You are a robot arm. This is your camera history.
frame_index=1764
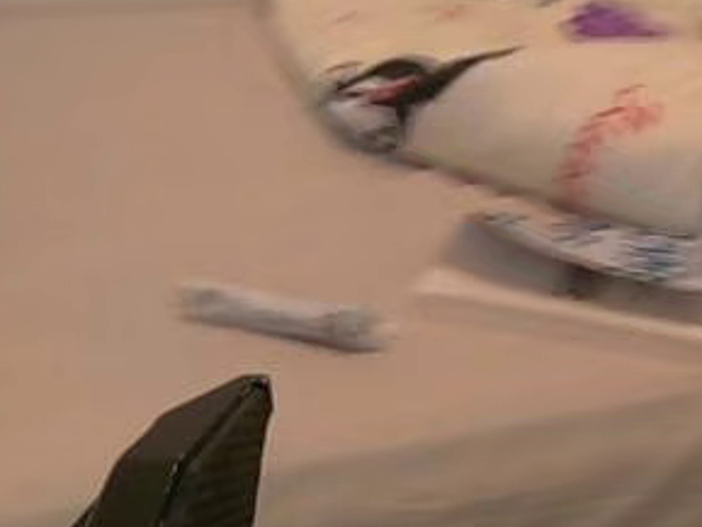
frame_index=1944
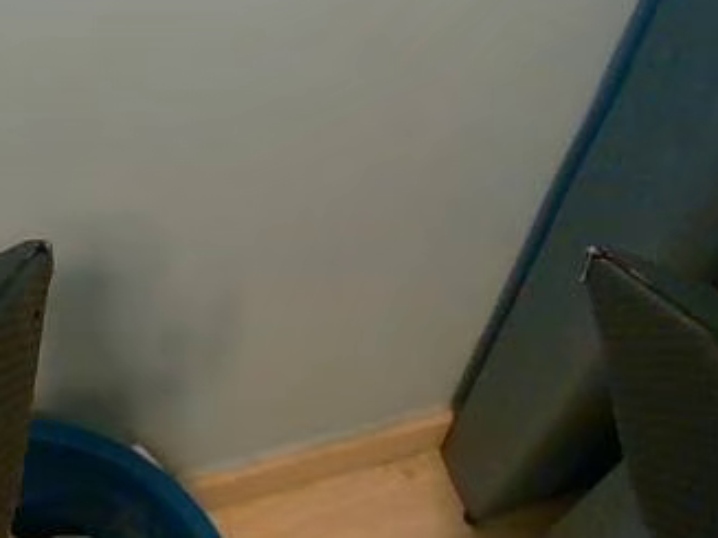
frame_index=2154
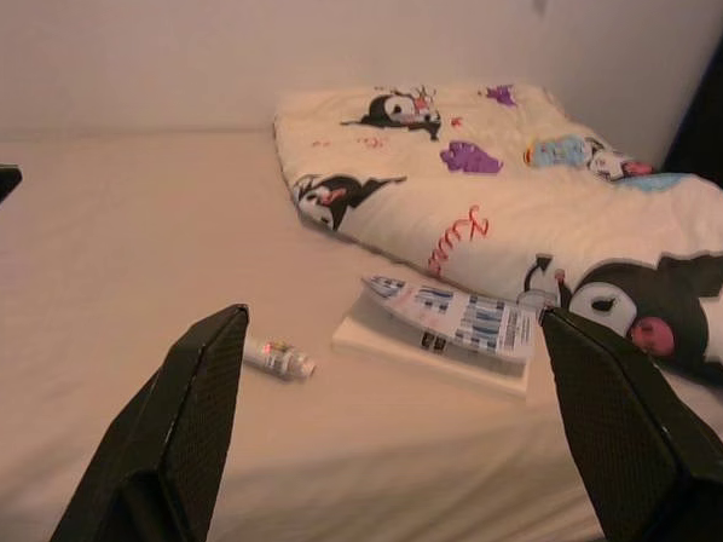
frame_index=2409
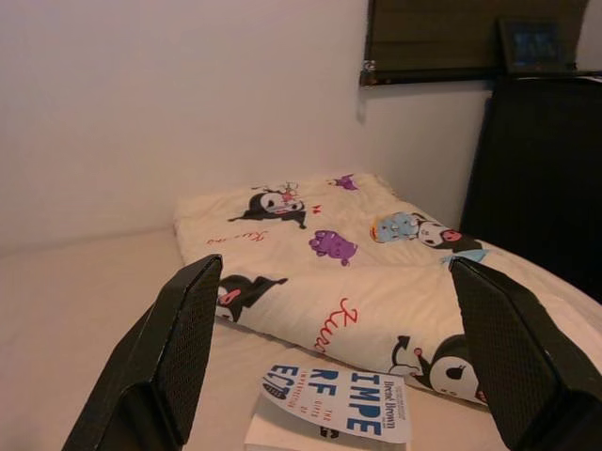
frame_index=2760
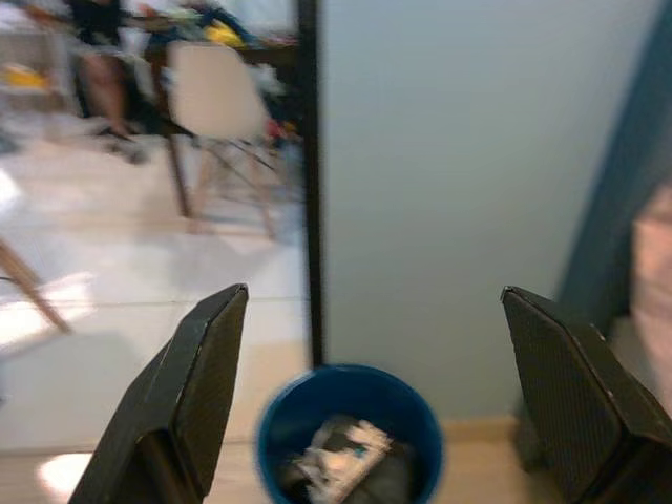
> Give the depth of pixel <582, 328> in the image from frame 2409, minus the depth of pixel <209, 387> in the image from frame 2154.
41.3 cm
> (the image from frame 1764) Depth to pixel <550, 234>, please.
around 69.1 cm
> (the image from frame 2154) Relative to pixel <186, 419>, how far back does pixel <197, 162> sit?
around 83.9 cm
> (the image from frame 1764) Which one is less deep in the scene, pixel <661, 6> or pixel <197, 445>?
pixel <197, 445>
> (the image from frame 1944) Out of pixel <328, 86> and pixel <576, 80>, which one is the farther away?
pixel <576, 80>
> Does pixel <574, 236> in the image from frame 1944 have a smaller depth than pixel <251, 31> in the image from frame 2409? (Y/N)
Y
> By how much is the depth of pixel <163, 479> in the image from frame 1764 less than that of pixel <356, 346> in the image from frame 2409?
48.3 cm
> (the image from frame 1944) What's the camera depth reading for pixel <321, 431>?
around 86.8 cm
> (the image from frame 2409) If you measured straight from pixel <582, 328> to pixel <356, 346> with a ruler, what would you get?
around 29.8 cm
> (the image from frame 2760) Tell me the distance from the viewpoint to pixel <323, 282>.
around 69.5 cm
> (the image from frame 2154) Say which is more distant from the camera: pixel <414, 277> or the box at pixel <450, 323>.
pixel <414, 277>
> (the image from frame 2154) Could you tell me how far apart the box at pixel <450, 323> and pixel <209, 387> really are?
around 44.5 cm
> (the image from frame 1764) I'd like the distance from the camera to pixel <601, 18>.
around 95.7 cm
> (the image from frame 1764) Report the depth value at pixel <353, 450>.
around 53.1 cm
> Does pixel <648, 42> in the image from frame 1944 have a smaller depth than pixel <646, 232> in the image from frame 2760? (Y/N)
Y
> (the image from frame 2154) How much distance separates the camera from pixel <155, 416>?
around 7.1 cm
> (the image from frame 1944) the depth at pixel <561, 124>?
around 54.4 cm
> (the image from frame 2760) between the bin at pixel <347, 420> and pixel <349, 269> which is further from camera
the bin at pixel <347, 420>
